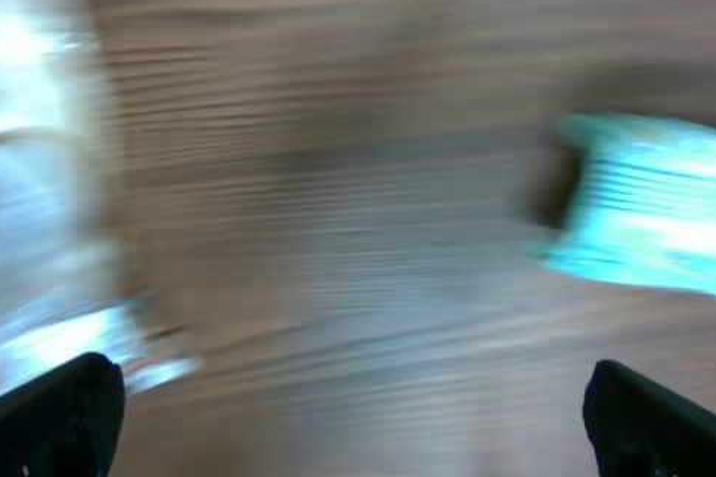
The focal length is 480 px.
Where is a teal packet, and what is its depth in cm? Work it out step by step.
Location: (694, 216)
Edges: (682, 288), (701, 125)
Size in the image = √((701 − 682)² + (288 − 125)²) = 164 px
Actual size ≈ 6.8 cm
Distance = focal length × actual size / size in the image = 480 × 6.8 / 164 = 19.9 cm
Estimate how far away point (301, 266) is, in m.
0.252
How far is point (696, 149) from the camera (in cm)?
18.2
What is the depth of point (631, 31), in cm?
18.3
